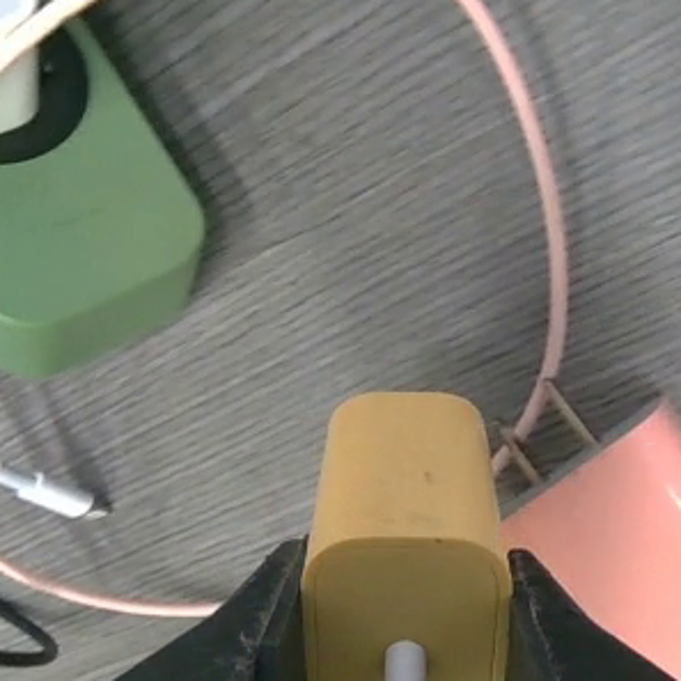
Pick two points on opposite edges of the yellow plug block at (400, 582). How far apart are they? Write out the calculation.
Physical size ≈ 2.7 cm
Opposite edges: (303, 582), (510, 582)
Apparent size = 510 − 303 = 207 px
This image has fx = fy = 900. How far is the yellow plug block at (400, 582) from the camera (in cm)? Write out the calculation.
Distance = focal length × physical size ÷ apparent size = 900 × 2.7 ÷ 207 = 11.7 cm
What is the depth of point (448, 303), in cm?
18.3
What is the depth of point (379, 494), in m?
0.12
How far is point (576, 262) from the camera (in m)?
0.17
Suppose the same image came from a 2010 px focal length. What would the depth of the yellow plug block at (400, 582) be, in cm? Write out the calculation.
Distance = focal length × physical size ÷ apparent size = 2010 × 2.7 ÷ 207 = 26.2 cm
